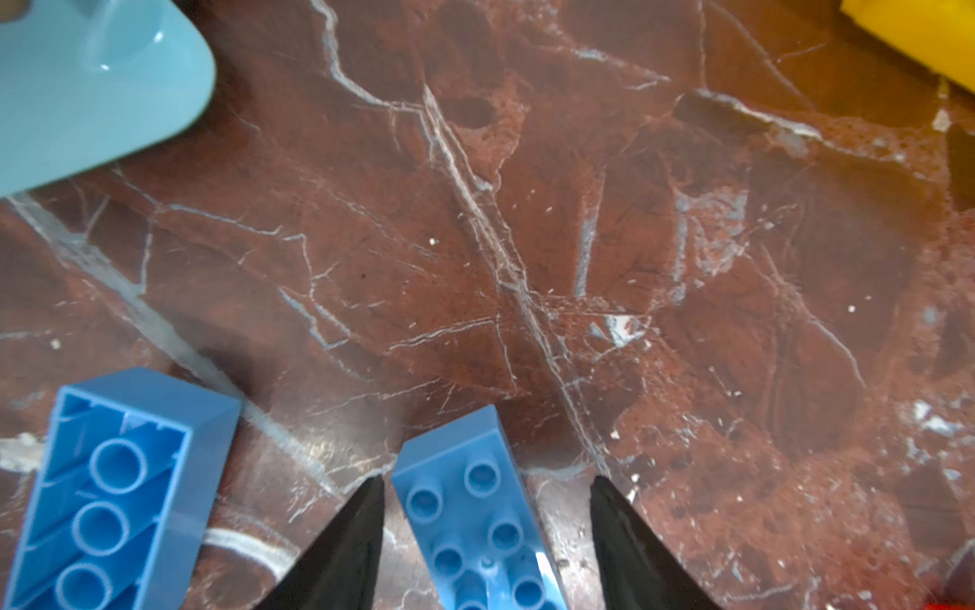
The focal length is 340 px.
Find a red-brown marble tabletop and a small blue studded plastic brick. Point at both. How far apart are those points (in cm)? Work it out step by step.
Red-brown marble tabletop: pixel (580, 212), depth ≈ 10.7 cm
Small blue studded plastic brick: pixel (476, 527), depth ≈ 9.2 cm
Gap across the image ≈ 8.9 cm
Depth gap = 10.7 − 9.2 = 1.5 cm
Straight-line distance = √(gap across the image² + depth gap²) = √(8.9² + 1.5²) = 9.0 cm
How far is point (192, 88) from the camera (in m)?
0.09
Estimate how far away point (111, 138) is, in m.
0.09
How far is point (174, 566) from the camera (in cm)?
9.5
